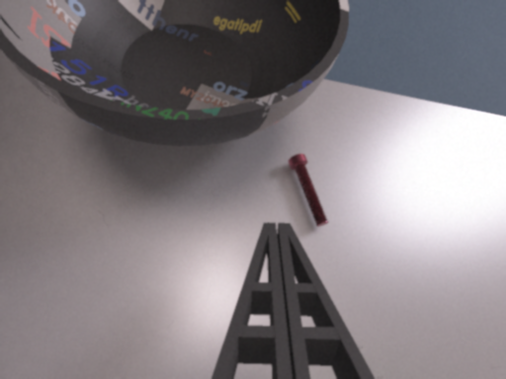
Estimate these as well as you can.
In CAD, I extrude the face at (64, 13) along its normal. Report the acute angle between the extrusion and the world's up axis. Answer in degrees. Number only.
50
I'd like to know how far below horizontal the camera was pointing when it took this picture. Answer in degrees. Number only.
65
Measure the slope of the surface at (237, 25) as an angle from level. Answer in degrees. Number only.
33
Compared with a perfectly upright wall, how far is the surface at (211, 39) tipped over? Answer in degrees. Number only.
90
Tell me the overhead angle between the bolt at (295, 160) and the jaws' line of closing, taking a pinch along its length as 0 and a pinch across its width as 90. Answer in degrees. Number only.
72
